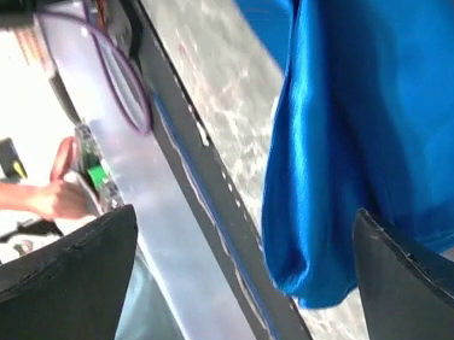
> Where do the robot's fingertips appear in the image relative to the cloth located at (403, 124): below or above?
Below
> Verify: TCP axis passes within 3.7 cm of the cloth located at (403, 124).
No
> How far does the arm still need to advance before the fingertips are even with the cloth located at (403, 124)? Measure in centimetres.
2.9 cm
